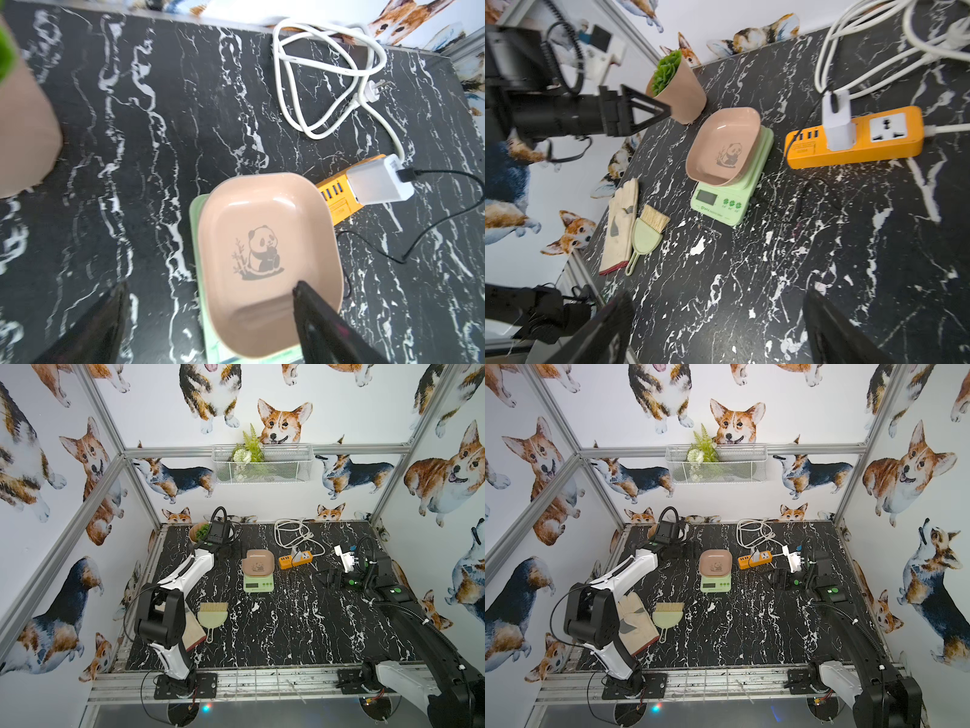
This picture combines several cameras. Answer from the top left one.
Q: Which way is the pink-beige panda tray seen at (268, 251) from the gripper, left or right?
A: Right.
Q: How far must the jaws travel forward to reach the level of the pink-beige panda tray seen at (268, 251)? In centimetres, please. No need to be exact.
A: Approximately 10 cm.
